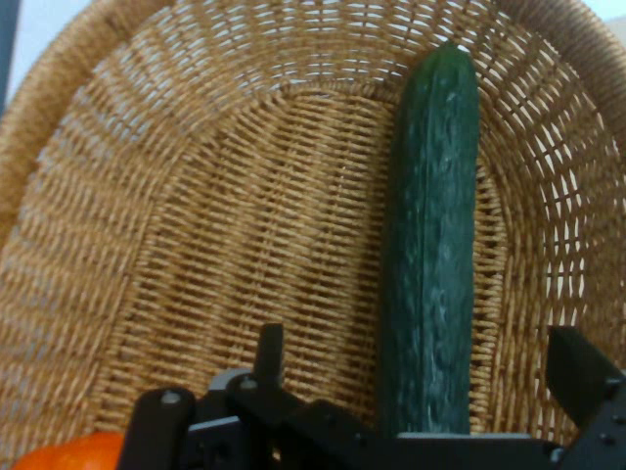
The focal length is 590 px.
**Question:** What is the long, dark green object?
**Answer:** A cucumber

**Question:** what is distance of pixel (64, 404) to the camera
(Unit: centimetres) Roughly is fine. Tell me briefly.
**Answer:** About 26 cm from the camera.

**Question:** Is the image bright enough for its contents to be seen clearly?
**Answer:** Yes, it is adequately lit

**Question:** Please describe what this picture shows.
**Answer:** A dark green cucumber lies in a woven wicker basket, with parts of a black gripper and a bright orange-red object visible along the bottom edge.

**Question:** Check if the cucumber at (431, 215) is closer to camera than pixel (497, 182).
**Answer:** yes

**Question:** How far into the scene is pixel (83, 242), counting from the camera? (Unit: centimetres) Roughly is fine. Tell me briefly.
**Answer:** That's 27 cm.

